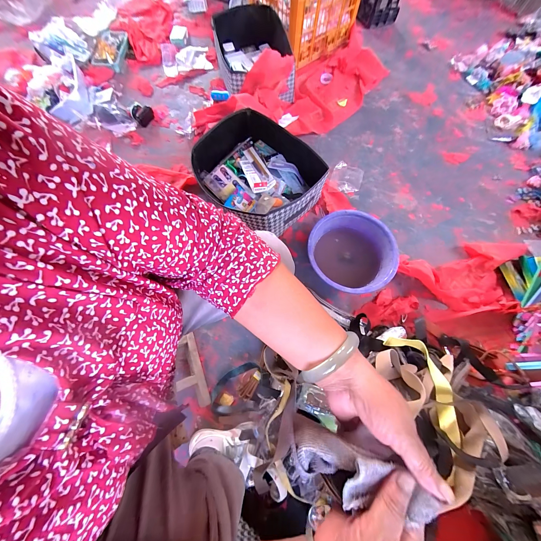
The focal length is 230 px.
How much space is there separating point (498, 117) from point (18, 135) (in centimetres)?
167.3

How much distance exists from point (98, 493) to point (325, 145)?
121.5 cm

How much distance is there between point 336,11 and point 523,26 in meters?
1.196

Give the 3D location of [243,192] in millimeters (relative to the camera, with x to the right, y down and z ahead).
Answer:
(-100, -292, 850)

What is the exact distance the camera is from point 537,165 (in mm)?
1004

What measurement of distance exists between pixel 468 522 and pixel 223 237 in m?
0.938

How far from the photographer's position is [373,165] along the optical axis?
1014 mm

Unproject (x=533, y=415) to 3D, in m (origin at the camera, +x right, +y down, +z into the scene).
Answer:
(0.679, 0.375, 0.587)

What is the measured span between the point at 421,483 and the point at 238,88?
1337 millimetres

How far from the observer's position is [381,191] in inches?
38.19

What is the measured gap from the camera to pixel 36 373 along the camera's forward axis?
0.162m

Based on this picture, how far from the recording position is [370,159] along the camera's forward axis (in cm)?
102.3

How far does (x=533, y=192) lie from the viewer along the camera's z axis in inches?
38.09

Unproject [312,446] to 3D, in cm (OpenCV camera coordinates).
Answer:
(4.2, 17.7, 22.9)

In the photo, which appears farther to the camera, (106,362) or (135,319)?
(135,319)

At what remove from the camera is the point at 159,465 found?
32.5 cm

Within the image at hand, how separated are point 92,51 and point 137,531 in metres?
1.991

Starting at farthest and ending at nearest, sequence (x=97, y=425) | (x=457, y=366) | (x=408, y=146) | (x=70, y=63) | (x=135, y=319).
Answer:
(x=70, y=63) → (x=408, y=146) → (x=457, y=366) → (x=135, y=319) → (x=97, y=425)

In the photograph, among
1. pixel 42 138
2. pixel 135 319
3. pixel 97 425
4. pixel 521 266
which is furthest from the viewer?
pixel 521 266

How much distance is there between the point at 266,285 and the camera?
0.817ft

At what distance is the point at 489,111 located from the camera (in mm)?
1095

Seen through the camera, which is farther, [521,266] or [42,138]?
[521,266]

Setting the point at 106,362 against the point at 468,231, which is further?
the point at 468,231
